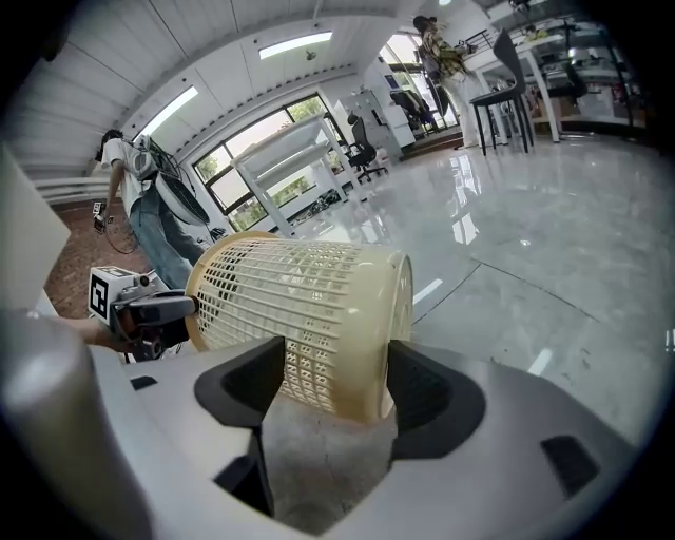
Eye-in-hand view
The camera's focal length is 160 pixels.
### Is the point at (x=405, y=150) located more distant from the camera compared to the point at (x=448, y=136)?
yes

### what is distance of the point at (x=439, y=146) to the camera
2.12 m

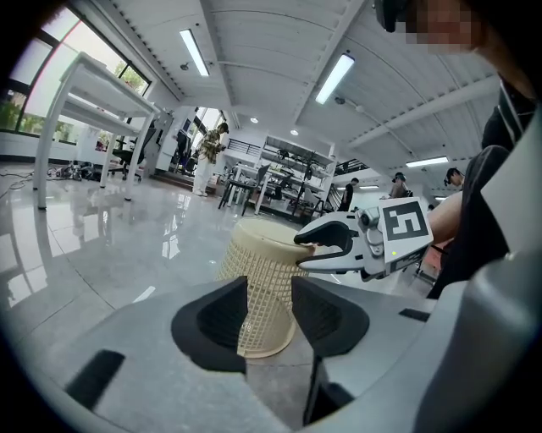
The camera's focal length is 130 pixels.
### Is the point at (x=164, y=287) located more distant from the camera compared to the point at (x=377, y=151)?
no

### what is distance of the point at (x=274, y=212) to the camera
3.26 m

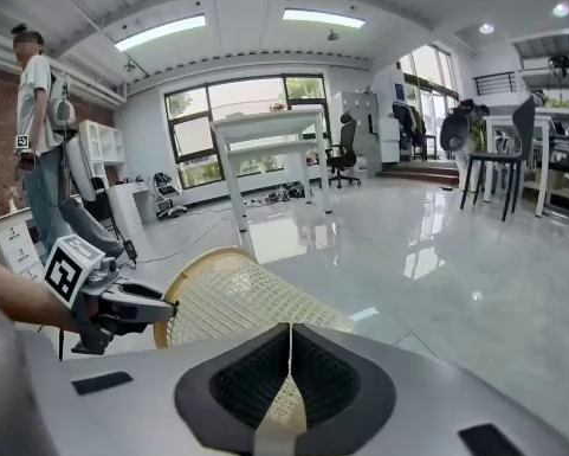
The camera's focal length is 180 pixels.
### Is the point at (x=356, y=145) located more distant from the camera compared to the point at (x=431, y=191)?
yes

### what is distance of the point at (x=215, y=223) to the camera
1.76 m

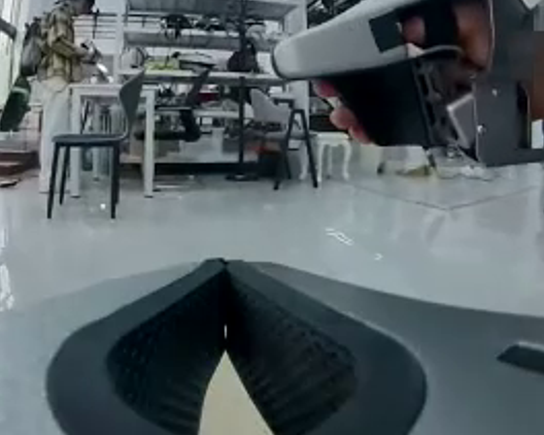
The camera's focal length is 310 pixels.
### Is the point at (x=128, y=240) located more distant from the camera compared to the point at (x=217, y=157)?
no

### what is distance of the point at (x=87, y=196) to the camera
1.92 m

